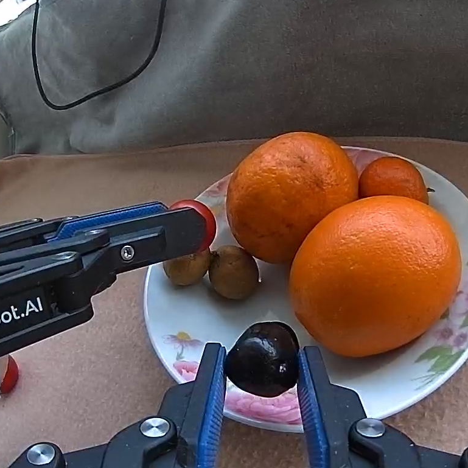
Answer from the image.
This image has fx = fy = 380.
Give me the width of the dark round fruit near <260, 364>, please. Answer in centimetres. 2.2 centimetres
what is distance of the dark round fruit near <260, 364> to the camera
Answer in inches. 4.4 inches
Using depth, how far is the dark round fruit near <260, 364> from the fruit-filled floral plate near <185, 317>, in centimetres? 8.5 centimetres
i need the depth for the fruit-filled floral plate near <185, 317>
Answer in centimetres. 18.7 centimetres
